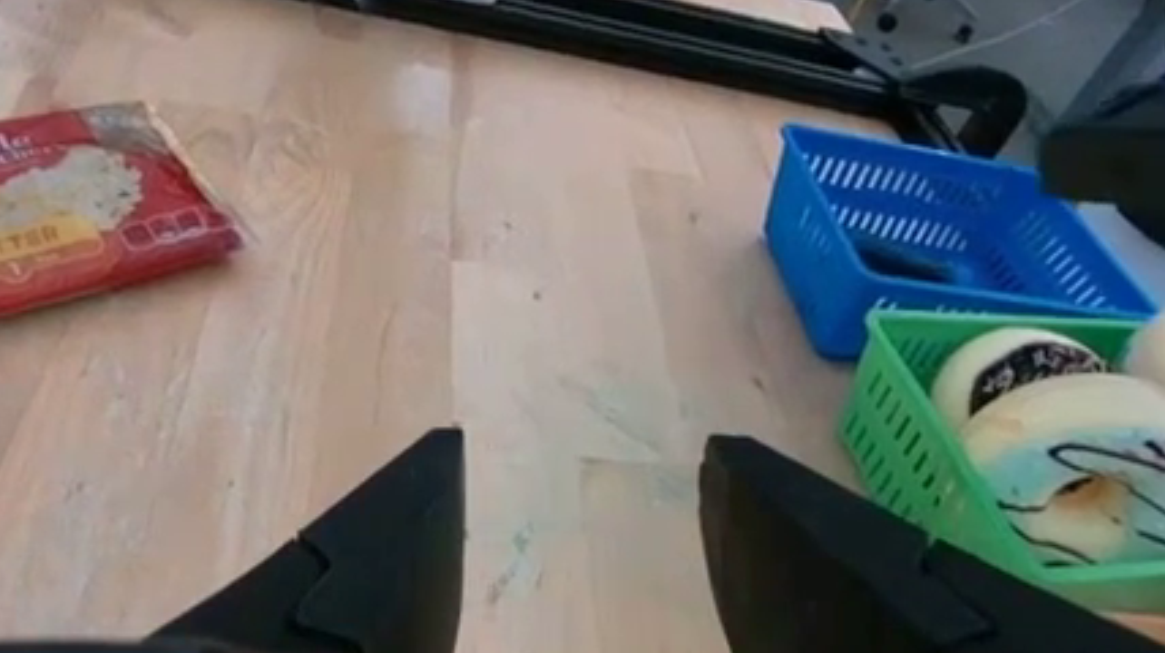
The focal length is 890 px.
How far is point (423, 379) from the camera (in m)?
0.329
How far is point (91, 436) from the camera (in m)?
0.279
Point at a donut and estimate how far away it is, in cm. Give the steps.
Position in the image: (1092, 447)
Opposite edges: (1090, 373), (1102, 560)
Apparent size = sqrt((1102 - 1090)^2 + (560 - 373)^2) = 187 px
Real size ≈ 5.9 cm
Depth = focal length * real size / apparent size = 890 * 5.9 / 187 = 28.1 cm
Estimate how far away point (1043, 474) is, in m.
0.276
